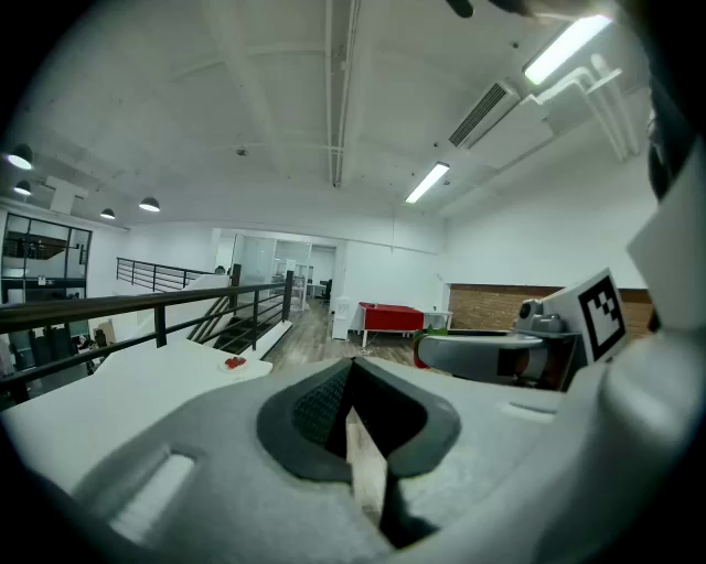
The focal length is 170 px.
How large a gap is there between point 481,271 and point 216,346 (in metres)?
5.674

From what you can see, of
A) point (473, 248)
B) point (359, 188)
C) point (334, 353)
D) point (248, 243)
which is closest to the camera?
point (334, 353)

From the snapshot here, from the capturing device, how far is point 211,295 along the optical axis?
3.614 ft

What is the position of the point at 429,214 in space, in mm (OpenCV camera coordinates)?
(2032, -1703, 3995)

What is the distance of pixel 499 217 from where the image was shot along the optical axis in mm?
2464

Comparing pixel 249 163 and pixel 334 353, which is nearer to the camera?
pixel 334 353

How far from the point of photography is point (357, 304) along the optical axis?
3.805 meters

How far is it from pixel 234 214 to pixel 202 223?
42.54 inches

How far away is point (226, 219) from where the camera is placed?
11.345 ft

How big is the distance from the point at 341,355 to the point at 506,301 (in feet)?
9.983

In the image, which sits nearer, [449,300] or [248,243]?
[449,300]

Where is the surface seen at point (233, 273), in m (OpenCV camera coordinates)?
(-2.879, -0.118, 3.518)

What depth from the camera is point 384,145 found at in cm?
233.4

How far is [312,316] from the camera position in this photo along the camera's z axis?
489.4cm

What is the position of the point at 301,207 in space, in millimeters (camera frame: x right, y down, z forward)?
(-1198, -1679, 3654)

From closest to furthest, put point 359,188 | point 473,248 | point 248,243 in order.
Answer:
point 473,248 → point 359,188 → point 248,243

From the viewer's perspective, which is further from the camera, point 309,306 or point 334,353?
point 309,306

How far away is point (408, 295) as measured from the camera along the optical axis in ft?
12.908

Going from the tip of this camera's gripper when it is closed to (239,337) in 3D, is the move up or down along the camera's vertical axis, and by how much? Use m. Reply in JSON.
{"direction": "down", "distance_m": 0.628}

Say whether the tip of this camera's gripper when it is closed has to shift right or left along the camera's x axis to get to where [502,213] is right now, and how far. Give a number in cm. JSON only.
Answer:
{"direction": "right", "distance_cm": 282.2}

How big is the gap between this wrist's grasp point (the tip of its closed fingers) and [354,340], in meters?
3.455

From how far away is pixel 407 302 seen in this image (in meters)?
3.928

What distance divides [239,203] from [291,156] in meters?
1.758

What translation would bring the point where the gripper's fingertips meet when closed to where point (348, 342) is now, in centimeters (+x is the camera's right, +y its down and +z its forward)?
(-9.9, 122.8, 310.7)

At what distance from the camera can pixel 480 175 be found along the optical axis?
2262mm

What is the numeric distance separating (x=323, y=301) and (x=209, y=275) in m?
4.665

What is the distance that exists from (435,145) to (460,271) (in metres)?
2.697
